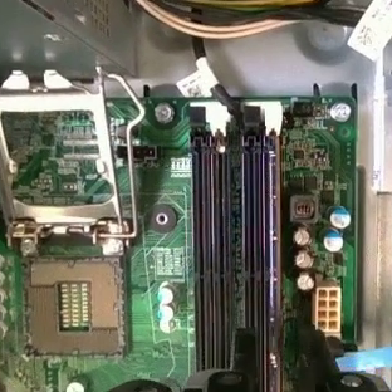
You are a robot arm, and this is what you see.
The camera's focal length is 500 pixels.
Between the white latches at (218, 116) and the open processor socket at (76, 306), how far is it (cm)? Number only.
10.0
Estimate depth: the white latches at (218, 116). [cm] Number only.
18.8
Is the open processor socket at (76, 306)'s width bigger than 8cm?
Nope.
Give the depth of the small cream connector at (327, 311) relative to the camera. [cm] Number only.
19.9
